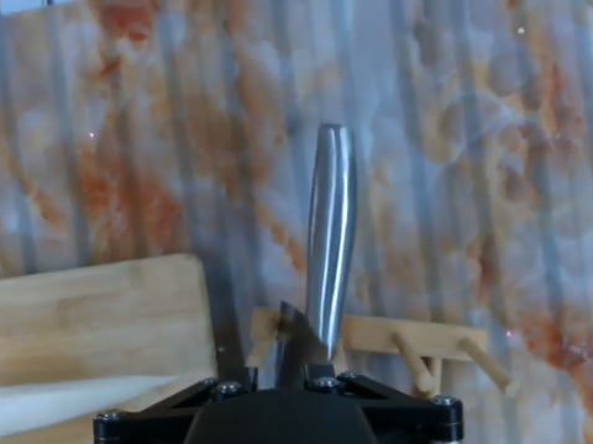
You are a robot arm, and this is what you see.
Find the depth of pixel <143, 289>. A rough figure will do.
Roughly 38 centimetres from the viewpoint.
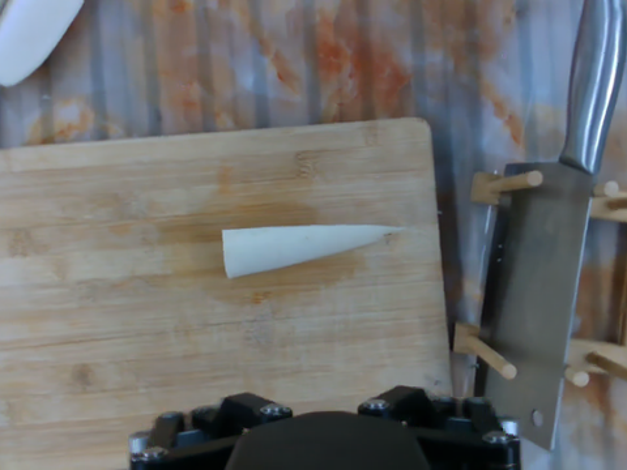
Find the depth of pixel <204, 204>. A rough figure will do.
Roughly 43 centimetres from the viewpoint.
